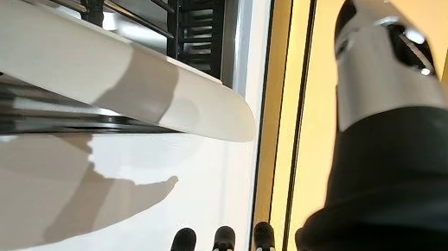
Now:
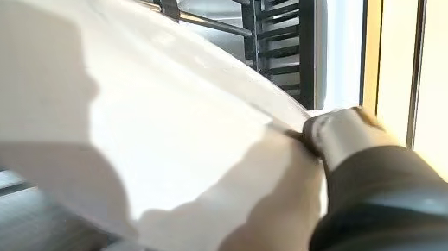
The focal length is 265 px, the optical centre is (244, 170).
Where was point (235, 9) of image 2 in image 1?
[161, 17]
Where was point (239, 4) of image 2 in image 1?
[164, 11]
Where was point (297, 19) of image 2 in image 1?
[211, 33]
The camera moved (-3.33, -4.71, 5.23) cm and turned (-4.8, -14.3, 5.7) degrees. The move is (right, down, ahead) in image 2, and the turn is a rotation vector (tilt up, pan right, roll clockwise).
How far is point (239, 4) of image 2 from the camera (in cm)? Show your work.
Same point in image 1: (164, 11)
Lens distortion: small
With the camera's turn undone = (164, 11) rotated by (4.8, 14.3, -5.7) degrees = (214, -6)
Shift in x = 214 − 239 = -25 px
Pixels from centre = 214 − 244 = -30 px
Depth = (focal length × move right − pixels from centre × move ahead) ÷ shift = (265 × (-3.33) − (-30) × 5.23) ÷ (-25) = (-882.45 − (-156.9)) ÷ (-25) = -725.55 ÷ (-25) = 29.0 cm
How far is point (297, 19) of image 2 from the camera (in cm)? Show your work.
Same point in image 1: (211, 33)
Lens distortion: small
With the camera's turn undone = (211, 33) rotated by (4.8, 14.3, -5.7) degrees = (262, 5)
Shift in x = 262 − 297 = -35 px
Pixels from centre = 262 − 244 = 18 px
Depth = (focal length × move right − pixels from centre × move ahead) ÷ shift = (265 × (-3.33) − 18 × 5.23) ÷ (-35) = (-882.45 − 94.14) ÷ (-35) = -976.59 ÷ (-35) = 27.9 cm
